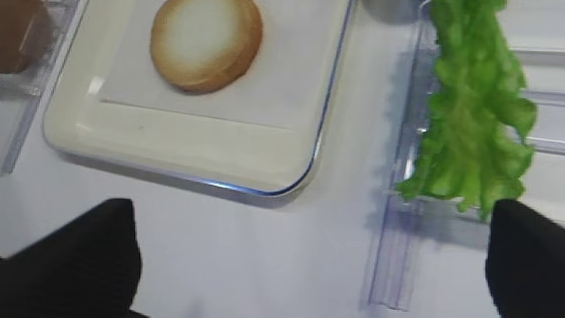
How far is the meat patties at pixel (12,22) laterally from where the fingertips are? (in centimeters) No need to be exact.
27 to the left
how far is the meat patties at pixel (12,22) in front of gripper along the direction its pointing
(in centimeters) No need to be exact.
34
